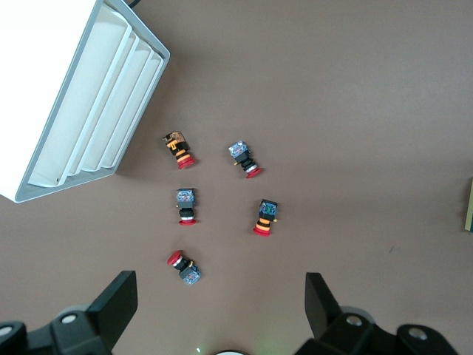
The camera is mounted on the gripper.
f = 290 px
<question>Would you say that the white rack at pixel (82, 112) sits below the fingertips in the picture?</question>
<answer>No.</answer>
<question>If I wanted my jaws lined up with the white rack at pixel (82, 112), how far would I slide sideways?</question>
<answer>My estimate is 20 centimeters left.</answer>
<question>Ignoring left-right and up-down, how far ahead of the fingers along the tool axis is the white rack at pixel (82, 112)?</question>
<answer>24 centimeters from the fingertips.</answer>
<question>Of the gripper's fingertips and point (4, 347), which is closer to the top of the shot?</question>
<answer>The gripper's fingertips are closer to the top edge than point (4, 347).</answer>
